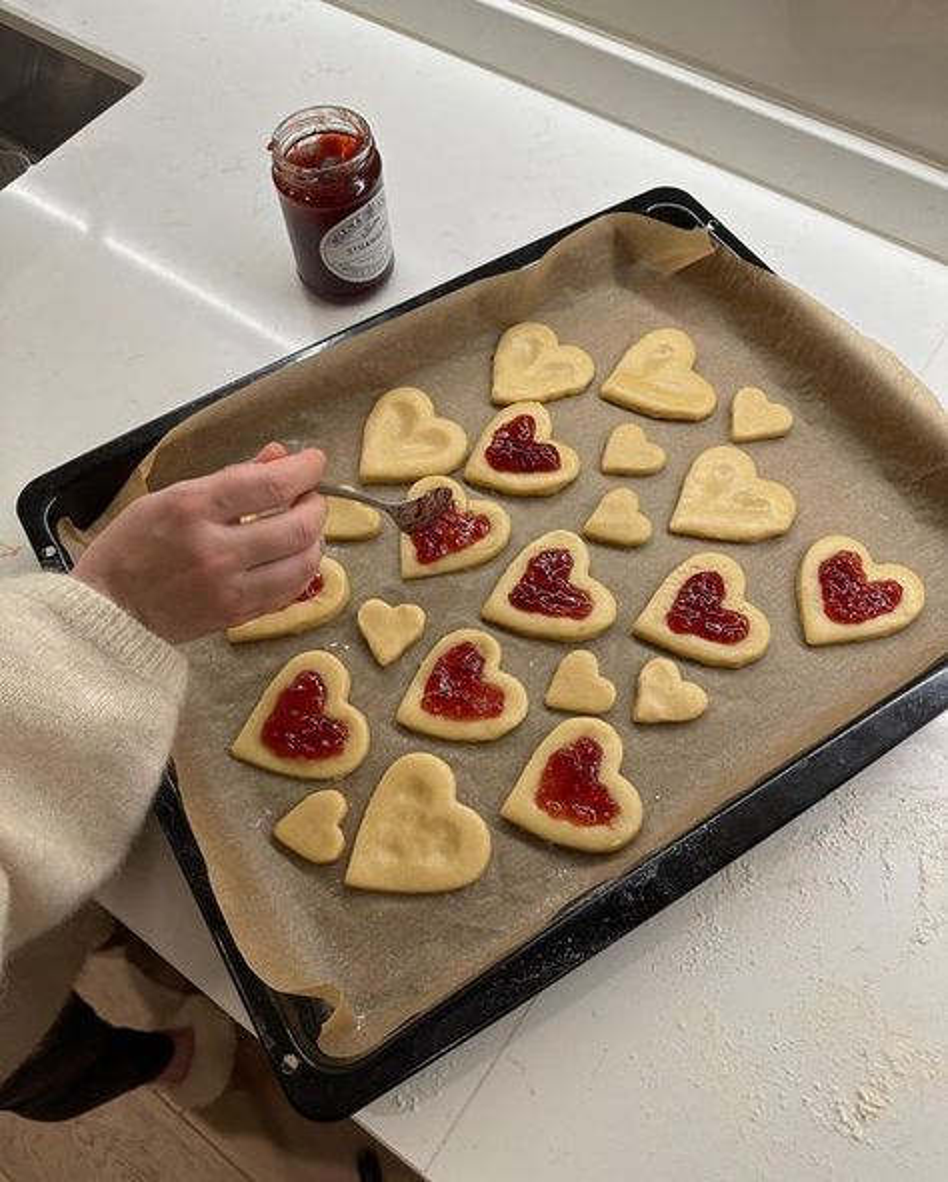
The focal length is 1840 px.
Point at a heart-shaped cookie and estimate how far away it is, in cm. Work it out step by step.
Pixel: (419, 833)
Edge pixels: (399, 893), (443, 761)
Size in the image = √((443 − 399)² + (893 − 761)²) = 139 px
True size ≈ 6.2 cm
Depth = focal length × true size ÷ size in the image = 1840 × 6.2 ÷ 139 = 82.1 cm
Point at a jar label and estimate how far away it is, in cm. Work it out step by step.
Pixel: (359, 243)
Edge pixels: (341, 279), (385, 191)
Size in the image = √((385 − 341)² + (279 − 191)²) = 98 px
True size ≈ 5.1 cm
Depth = focal length × true size ÷ size in the image = 1840 × 5.1 ÷ 98 = 95.8 cm
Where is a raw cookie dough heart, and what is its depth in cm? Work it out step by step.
Pixel: (577, 791)
Edge pixels: (557, 727), (597, 853)
Size in the image = √((597 − 557)² + (853 − 727)²) = 132 px
True size ≈ 5.9 cm
Depth = focal length × true size ÷ size in the image = 1840 × 5.9 ÷ 132 = 82.2 cm
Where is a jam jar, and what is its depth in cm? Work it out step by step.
Pixel: (333, 201)
Edge pixels: (313, 107), (353, 295)
Size in the image = √((353 − 313)² + (295 − 107)²) = 192 px
True size ≈ 9.7 cm
Depth = focal length × true size ÷ size in the image = 1840 × 9.7 ÷ 192 = 93.0 cm
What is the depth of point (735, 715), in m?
0.846
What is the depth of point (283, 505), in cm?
81.0
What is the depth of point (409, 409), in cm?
93.7
